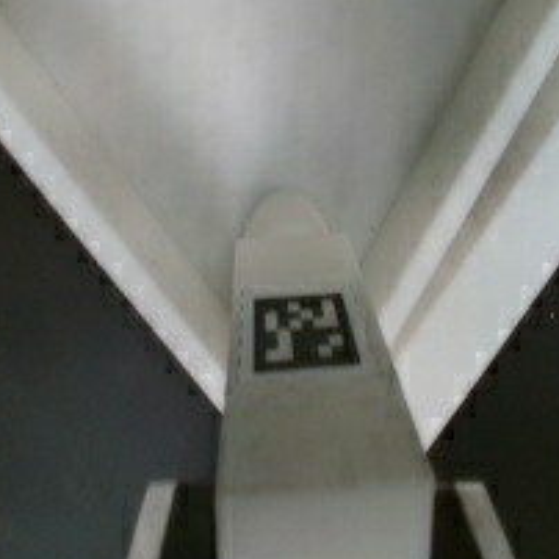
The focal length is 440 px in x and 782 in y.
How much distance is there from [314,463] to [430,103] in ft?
0.339

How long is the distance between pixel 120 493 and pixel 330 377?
11.8 centimetres

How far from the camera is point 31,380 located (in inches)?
6.18

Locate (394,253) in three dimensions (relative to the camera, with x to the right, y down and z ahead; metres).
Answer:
(0.036, -0.005, 0.138)

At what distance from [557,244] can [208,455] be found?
0.402 feet

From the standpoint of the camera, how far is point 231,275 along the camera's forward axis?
0.151 m

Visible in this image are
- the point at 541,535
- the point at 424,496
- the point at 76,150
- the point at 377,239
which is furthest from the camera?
the point at 541,535

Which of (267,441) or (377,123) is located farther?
(377,123)

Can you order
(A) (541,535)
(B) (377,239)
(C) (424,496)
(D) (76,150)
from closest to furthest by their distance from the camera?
(C) (424,496)
(D) (76,150)
(B) (377,239)
(A) (541,535)

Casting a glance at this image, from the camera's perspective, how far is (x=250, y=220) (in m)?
0.147

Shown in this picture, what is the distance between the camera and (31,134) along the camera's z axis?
11.3cm

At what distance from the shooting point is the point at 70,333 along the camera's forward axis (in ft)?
0.506

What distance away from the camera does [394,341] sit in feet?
0.430

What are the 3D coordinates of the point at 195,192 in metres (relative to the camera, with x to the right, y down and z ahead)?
(-0.028, -0.016, 0.144)

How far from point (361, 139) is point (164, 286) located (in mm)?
68

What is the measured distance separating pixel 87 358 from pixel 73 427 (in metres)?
0.017

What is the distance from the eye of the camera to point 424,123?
0.472 ft

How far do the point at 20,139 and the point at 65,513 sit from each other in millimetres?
91

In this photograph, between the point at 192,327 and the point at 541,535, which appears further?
the point at 541,535

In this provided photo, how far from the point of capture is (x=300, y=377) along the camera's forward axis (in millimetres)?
80

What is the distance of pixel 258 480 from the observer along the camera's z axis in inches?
2.39

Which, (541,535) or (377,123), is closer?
(377,123)

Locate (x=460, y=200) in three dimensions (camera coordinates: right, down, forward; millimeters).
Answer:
(51, -12, 123)
